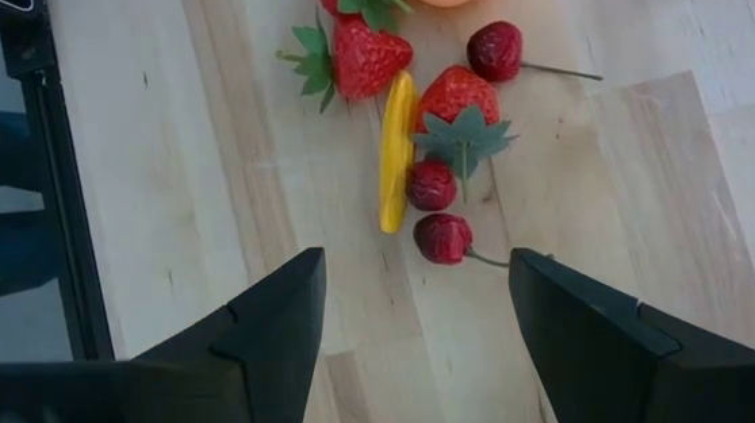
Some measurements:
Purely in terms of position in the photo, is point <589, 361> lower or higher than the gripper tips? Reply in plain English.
Point <589, 361> is lower in the photo.

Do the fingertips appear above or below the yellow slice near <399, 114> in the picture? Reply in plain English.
In the picture, the fingertips are below the yellow slice near <399, 114>.

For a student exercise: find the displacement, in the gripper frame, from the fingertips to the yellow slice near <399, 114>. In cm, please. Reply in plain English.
In gripper coordinates, the offset from the fingertips to the yellow slice near <399, 114> is 0.6 cm to the left, 2.2 cm up and 8.3 cm forward.

